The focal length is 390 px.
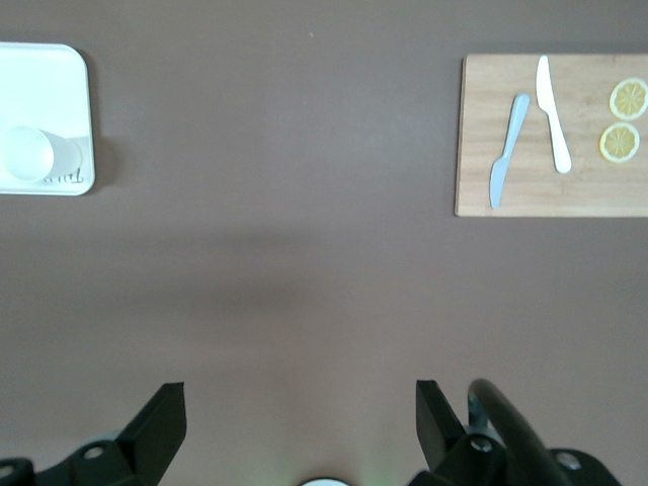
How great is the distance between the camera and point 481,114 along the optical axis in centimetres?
59.2

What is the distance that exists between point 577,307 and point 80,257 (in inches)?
32.75

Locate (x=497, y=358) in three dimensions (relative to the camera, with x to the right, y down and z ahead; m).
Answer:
(0.294, 0.196, 0.669)

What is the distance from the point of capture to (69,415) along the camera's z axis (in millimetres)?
687

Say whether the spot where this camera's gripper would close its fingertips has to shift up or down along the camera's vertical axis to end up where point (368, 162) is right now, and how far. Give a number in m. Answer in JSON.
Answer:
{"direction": "up", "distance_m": 0.189}

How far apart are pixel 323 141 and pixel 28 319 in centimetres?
57.8

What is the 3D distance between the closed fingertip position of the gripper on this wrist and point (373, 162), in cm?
49.6

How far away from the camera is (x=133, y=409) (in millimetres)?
685

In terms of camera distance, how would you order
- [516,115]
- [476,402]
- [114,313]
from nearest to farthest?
[476,402] < [516,115] < [114,313]

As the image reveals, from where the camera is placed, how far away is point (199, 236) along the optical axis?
63.3 centimetres

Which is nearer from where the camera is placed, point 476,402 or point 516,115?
point 476,402

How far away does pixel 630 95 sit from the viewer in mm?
587

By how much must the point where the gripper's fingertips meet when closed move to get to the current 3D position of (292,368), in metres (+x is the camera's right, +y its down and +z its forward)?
(-0.048, 0.152, 0.508)

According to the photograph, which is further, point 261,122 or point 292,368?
point 292,368

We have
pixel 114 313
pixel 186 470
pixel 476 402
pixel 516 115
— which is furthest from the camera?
pixel 186 470

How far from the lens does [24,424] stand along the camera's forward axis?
68.9cm

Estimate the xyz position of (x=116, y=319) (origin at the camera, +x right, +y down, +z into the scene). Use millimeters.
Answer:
(-354, 126, 657)

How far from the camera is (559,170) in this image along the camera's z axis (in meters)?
0.606

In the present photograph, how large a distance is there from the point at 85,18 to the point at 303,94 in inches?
13.45

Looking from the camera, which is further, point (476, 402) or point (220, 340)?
point (220, 340)

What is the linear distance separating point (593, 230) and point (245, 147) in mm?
576

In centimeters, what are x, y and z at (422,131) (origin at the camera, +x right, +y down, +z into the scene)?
(14.9, -17.6, 60.7)

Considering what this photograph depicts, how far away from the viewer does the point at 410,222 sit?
24.81 inches

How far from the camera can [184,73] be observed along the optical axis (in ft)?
1.942

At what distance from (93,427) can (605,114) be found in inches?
39.20

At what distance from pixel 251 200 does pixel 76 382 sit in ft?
1.463

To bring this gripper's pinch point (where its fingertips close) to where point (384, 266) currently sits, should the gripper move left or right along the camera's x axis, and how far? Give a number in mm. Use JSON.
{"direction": "right", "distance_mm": 105}
